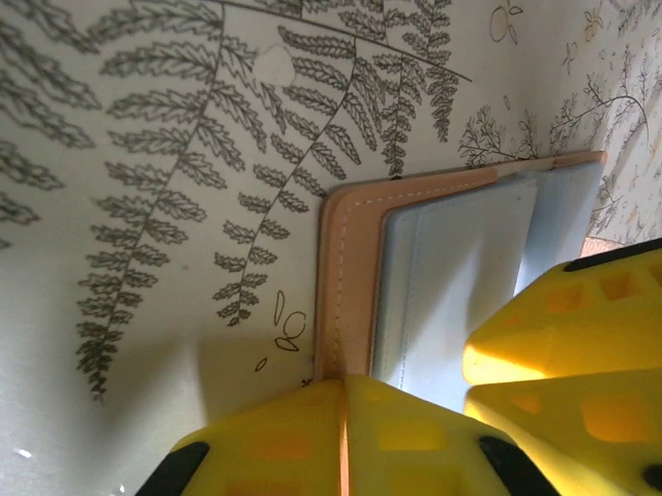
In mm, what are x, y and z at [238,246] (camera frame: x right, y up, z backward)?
(-16, 0, -66)

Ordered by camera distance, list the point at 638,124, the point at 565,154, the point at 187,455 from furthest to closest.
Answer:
the point at 638,124 > the point at 565,154 > the point at 187,455

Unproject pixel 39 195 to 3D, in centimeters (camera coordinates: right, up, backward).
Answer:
(-3.4, 0.6, -4.6)

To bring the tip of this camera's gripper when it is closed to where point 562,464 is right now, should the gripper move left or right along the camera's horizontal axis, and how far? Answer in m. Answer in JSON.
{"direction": "right", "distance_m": 0.038}

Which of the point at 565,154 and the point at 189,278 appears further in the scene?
the point at 565,154

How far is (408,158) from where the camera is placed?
90 millimetres

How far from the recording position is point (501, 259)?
4.90 inches

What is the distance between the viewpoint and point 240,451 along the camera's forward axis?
62 mm

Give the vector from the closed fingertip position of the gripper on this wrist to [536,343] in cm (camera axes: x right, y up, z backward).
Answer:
(4.8, 1.1, -0.5)

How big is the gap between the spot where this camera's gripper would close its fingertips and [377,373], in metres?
0.011

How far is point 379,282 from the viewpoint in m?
0.091

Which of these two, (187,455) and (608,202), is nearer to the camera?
(187,455)

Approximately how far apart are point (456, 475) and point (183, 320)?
0.047 metres

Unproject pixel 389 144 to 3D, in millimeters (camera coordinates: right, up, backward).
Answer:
(11, 22, -84)

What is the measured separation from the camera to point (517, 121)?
0.394ft

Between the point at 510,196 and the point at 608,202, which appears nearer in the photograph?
the point at 510,196

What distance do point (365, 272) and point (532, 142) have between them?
0.083m

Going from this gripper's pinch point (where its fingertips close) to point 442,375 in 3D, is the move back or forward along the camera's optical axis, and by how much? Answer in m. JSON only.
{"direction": "forward", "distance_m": 0.028}

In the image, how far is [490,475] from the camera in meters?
0.054

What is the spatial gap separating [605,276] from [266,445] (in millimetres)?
92

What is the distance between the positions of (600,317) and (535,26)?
0.080m

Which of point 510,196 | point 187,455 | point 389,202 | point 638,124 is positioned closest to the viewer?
point 187,455

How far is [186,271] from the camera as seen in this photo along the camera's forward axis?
0.061 metres

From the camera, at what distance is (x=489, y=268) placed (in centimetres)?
12.1

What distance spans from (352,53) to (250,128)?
0.080ft

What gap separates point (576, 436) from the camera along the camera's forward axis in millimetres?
71

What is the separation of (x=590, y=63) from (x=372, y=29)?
0.117 metres
